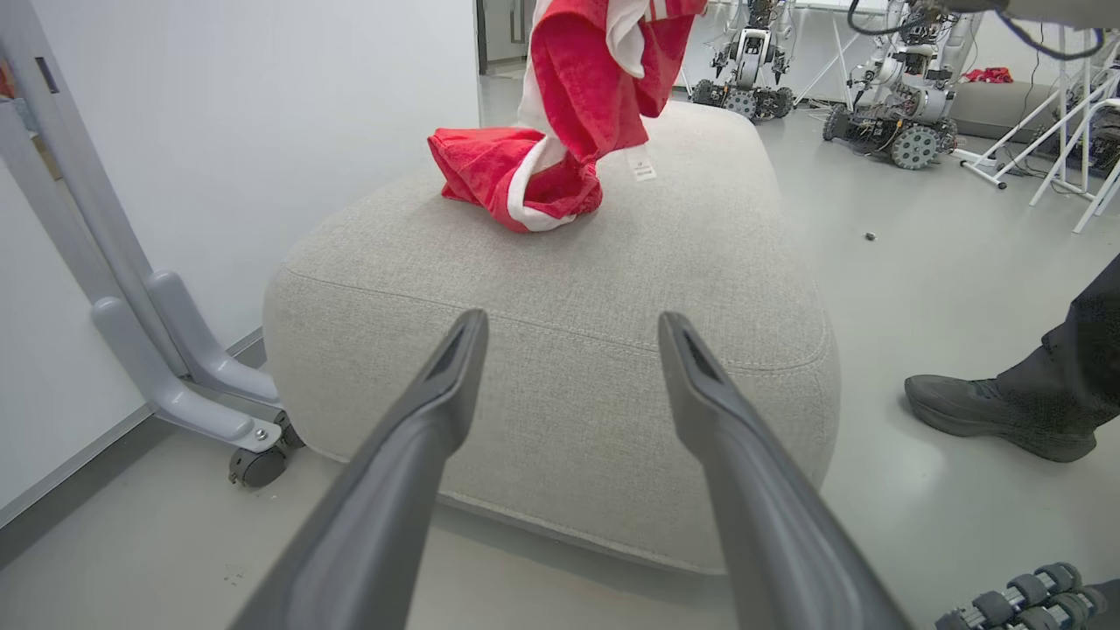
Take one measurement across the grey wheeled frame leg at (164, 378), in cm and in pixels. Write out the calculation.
Real size ≈ 24.9 cm
Opposite edges: (92, 319), (255, 452)
Size in pixels = √((255 − 92)² + (452 − 319)²) = 210 px
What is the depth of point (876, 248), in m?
1.269
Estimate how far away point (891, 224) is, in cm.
143.7
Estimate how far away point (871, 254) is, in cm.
123.9
